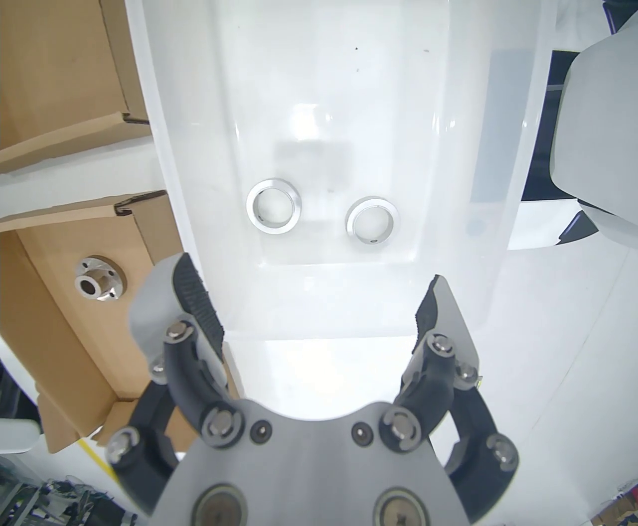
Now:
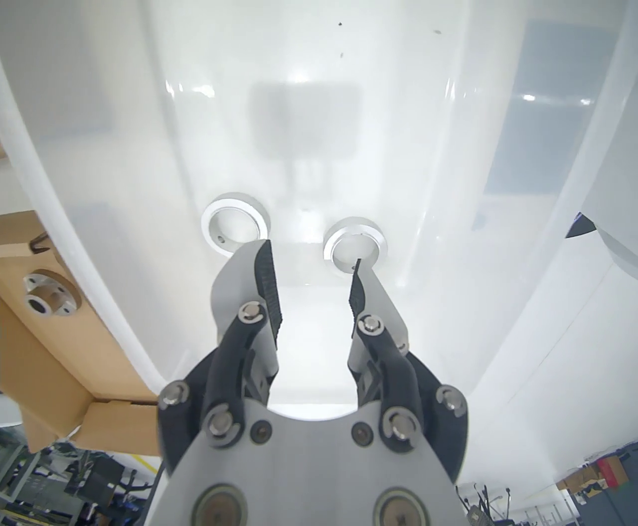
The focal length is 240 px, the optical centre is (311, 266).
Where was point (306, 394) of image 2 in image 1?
[328, 384]
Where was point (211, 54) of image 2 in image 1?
[262, 71]
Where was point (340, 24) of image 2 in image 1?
[357, 47]
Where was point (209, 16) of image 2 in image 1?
[262, 44]
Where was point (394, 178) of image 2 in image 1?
[402, 160]
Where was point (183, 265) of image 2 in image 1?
[224, 245]
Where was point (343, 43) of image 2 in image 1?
[358, 60]
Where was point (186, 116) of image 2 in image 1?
[240, 117]
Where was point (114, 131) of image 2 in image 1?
[181, 130]
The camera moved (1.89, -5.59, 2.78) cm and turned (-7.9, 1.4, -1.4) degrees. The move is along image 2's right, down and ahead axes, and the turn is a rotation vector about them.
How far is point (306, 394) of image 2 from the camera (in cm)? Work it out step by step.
Match in image 1: (328, 384)
Lens distortion: small
With the camera's turn undone = (328, 384) rotated by (7.9, -1.4, 1.4) degrees = (319, 345)
Parallax in y = 345 - 394 = -49 px
Pixels from centre = 345 - 266 = 79 px
Depth = (focal length * move down - pixels from centre * move ahead) / parallax = (240 * (-5.59) - 79 * 2.78) / (-49) = (-1341.6 - 219.62) / (-49) = -1561.22 / (-49) = 31.9 cm
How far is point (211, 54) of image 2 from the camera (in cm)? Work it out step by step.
Match in image 1: (262, 71)
Lens distortion: too large to triangulate
Depth ~ 12.9 cm
